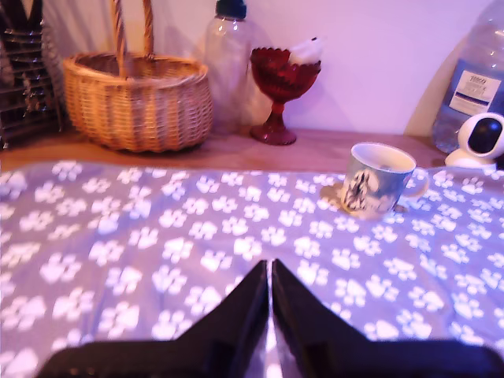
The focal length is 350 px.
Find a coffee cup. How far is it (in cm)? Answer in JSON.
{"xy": [378, 178], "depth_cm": 44.1}
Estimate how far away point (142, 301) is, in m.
0.317
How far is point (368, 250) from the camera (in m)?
0.419
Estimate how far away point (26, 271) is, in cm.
32.7
